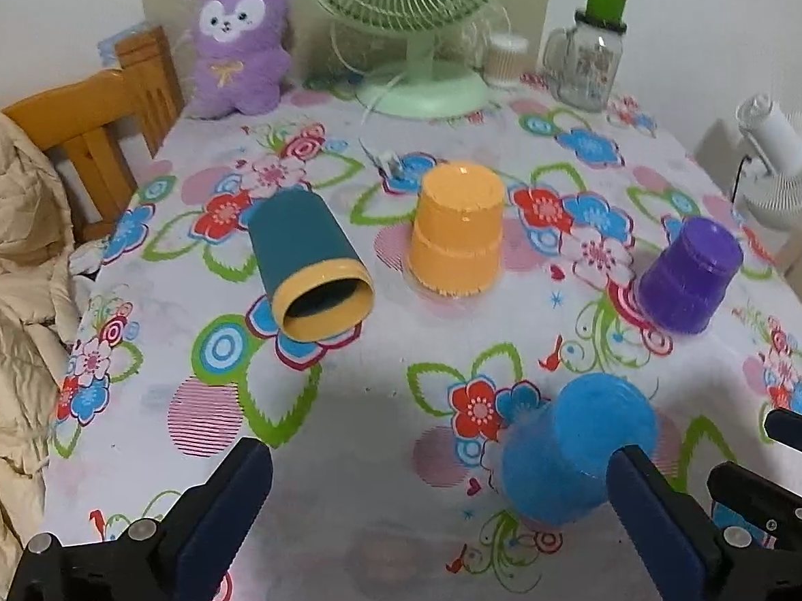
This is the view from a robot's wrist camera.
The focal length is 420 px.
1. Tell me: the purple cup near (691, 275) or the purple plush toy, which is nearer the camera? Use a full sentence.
In the comparison between the purple cup near (691, 275) and the purple plush toy, the closer to the camera is the purple cup.
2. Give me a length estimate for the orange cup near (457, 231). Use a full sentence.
At full length, the orange cup near (457, 231) measures close to 93 mm.
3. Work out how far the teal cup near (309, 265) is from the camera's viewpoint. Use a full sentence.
Measured from the camera, the teal cup near (309, 265) is 240 mm away.
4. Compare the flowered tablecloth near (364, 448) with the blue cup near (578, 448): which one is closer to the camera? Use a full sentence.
Between the flowered tablecloth and the blue cup near (578, 448), the lens is nearest to the blue cup.
